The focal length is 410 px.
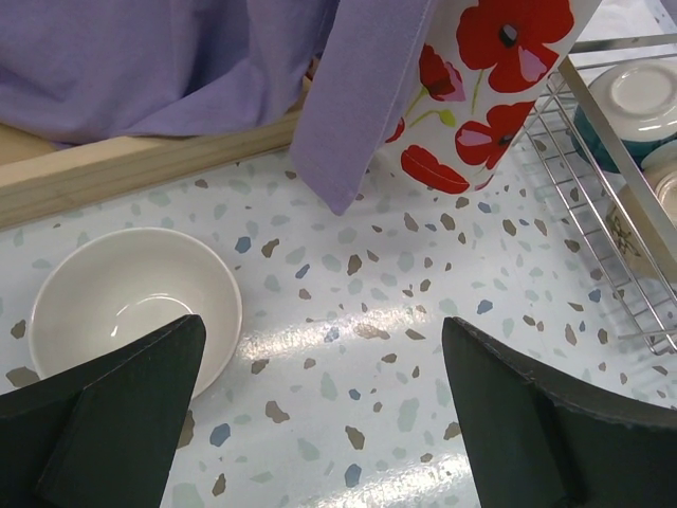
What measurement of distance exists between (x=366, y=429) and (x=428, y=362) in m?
0.076

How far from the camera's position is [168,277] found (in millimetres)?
303

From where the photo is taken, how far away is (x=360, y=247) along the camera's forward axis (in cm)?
36.8

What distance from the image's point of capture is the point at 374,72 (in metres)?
0.170

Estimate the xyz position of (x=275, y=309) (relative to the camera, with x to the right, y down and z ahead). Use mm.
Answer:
(-55, 41, 328)

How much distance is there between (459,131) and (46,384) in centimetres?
24.6

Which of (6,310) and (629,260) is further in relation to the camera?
(629,260)

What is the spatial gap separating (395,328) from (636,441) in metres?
0.299

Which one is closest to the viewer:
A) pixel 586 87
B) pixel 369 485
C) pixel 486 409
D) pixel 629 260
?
pixel 486 409

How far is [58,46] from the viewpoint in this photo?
0.296 metres

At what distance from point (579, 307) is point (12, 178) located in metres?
0.481

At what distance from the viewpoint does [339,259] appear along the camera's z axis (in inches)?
14.11

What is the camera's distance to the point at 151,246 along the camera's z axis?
0.271 m

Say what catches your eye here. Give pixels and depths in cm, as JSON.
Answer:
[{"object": "wooden clothes stand", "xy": [138, 159], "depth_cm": 29.7}, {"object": "purple garment", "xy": [349, 95], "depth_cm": 19.1}, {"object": "poppy-print cloth", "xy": [497, 64], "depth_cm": 22.1}, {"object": "smooth cream bowl", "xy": [127, 291], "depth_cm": 29.5}]

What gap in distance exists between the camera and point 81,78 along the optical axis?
304 millimetres

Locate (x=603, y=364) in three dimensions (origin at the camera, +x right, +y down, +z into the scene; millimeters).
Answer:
(248, 103, 392)

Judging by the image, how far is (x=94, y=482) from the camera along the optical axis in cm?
8.2
